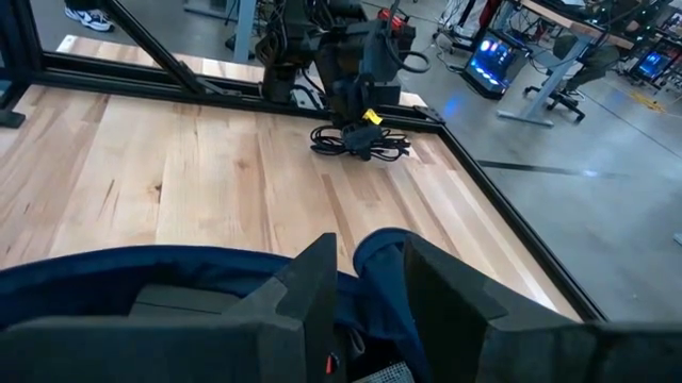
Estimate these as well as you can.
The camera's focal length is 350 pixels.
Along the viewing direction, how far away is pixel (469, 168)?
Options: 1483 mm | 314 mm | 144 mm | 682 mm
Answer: 682 mm
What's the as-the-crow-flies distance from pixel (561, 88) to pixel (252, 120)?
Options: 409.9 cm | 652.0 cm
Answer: 409.9 cm
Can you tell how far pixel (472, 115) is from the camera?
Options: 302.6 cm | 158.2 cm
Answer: 302.6 cm
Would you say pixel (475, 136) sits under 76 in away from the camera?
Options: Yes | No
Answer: No
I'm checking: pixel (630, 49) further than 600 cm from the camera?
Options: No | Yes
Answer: No
